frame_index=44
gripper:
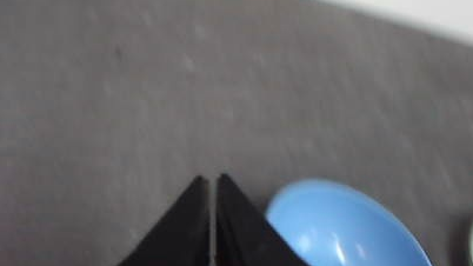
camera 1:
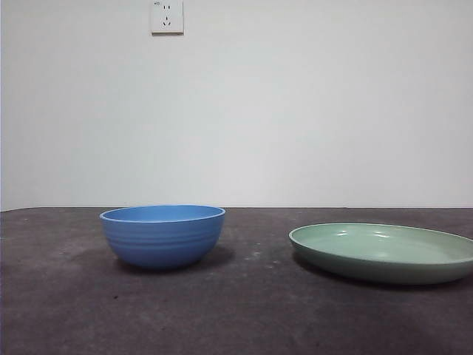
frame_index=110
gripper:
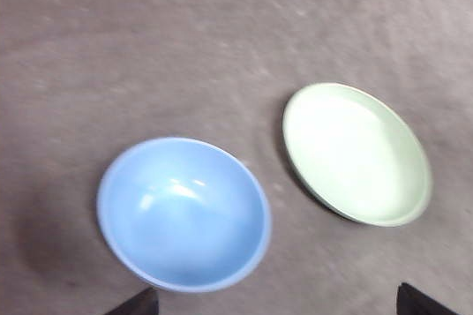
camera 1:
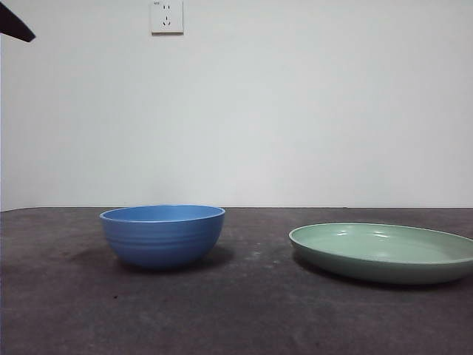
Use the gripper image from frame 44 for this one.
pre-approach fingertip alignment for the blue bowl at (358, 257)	4.4 inches to the right, then 8.5 inches down
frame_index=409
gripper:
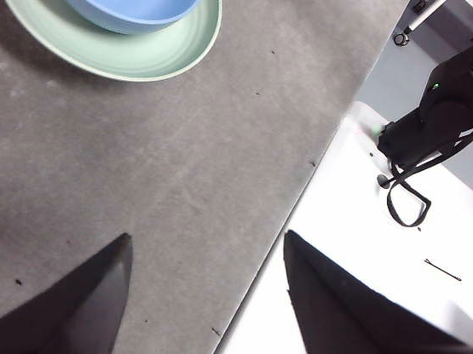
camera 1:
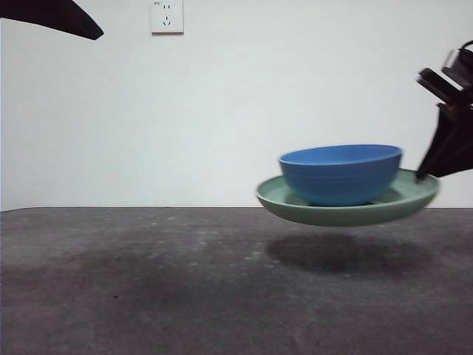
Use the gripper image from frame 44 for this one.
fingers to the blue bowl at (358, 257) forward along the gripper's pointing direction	9.2 inches
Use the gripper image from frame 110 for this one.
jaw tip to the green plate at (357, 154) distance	16.2 inches
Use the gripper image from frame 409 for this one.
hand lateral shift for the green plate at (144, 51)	2.8 inches to the left
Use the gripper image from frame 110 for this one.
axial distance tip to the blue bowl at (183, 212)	9.4 inches
